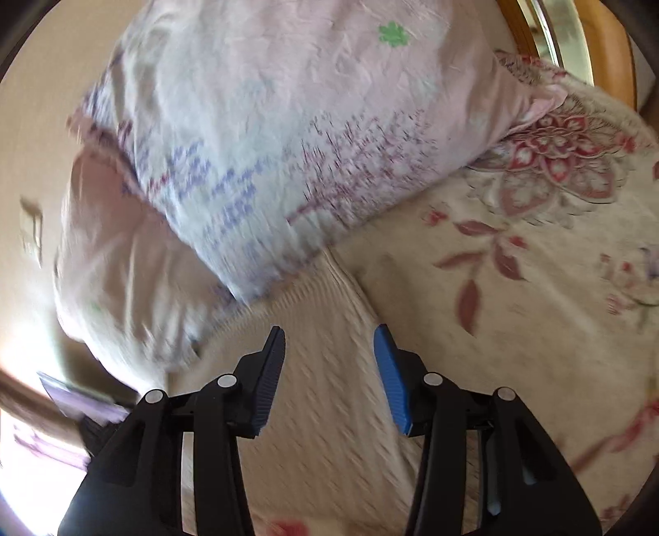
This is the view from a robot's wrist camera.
What's the camera's distance to pixel (324, 163)?
about 18.1 centimetres
What's the camera's distance to the pillow at (268, 144)? Not visible? Then just say "can't see it".
about 17.6 centimetres
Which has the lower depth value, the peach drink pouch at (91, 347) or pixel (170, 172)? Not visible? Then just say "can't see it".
can't see it
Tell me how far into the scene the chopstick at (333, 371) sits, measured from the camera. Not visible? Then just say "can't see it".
can't see it
How much distance separates the camera from pixel (130, 329)?
about 30.1 centimetres
